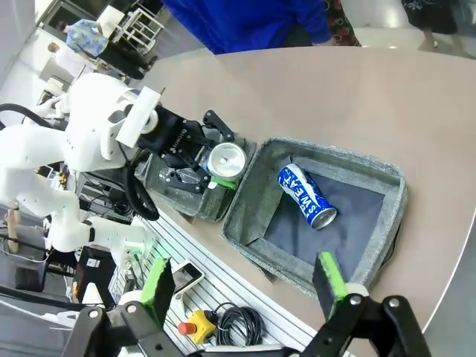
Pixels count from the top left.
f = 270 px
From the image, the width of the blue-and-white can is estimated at 2 inches.
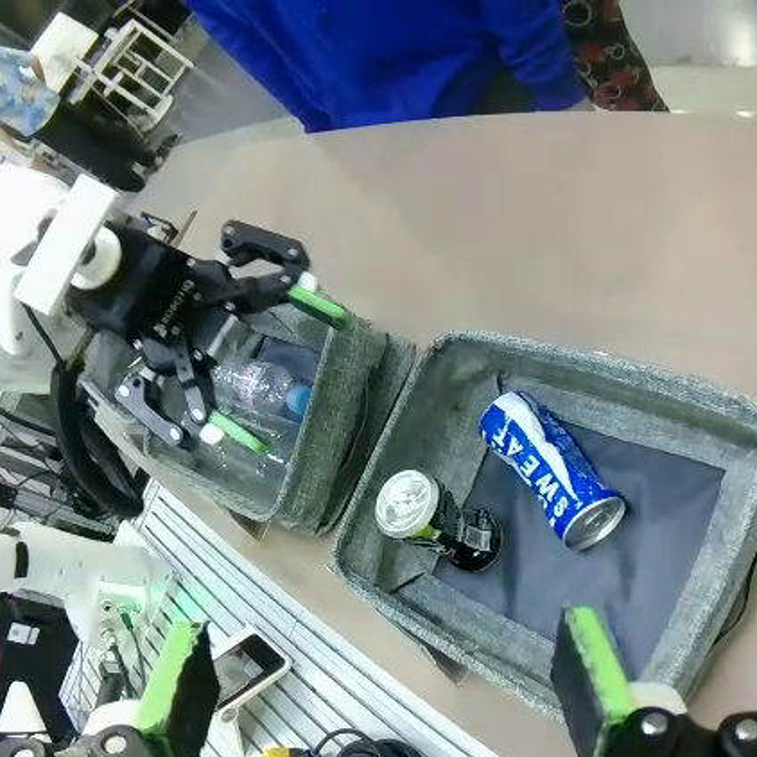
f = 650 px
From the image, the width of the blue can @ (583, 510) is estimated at 2 inches.
